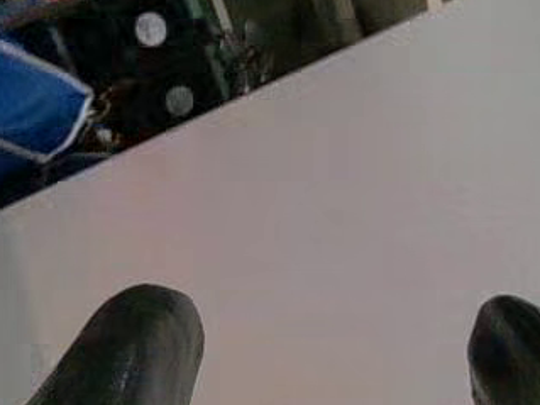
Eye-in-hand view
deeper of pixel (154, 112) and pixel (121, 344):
Pixel (154, 112).
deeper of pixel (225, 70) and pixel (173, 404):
Pixel (225, 70).
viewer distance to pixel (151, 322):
3.3 in.
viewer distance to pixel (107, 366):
2.9 in.
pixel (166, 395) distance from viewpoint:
3.2 in.
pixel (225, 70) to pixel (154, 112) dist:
5.1 in.
